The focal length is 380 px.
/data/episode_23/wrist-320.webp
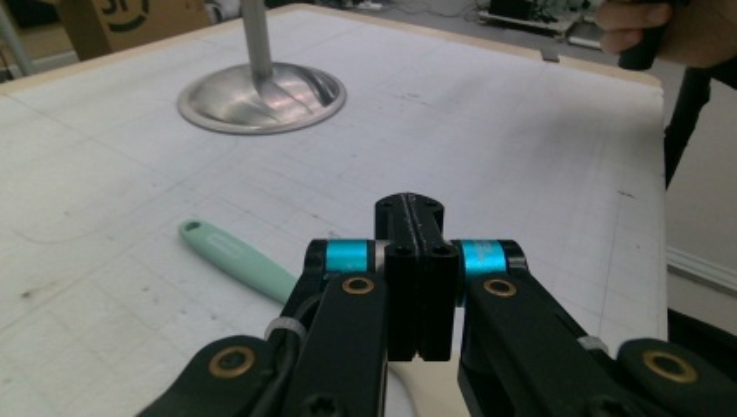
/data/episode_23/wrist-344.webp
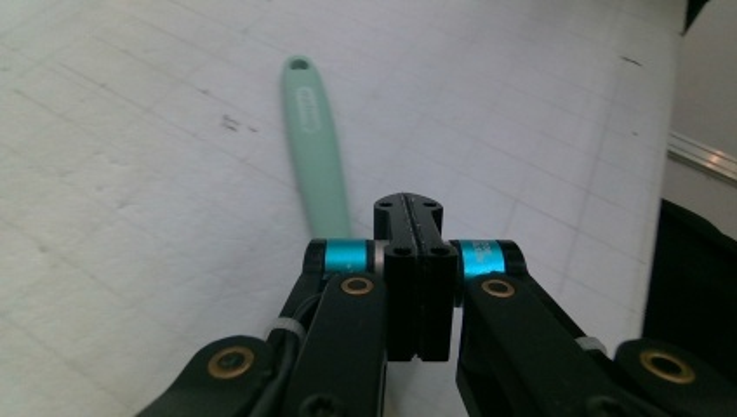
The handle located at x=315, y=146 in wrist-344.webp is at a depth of 143mm.
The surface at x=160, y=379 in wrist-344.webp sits 103mm from the camera.
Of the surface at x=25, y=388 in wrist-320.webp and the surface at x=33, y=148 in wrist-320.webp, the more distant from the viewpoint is the surface at x=33, y=148 in wrist-320.webp.
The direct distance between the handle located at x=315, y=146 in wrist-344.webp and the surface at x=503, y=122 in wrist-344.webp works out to 83mm.
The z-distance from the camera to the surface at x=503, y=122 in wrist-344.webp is 164mm.
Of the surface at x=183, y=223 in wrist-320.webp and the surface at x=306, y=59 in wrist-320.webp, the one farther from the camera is the surface at x=306, y=59 in wrist-320.webp.
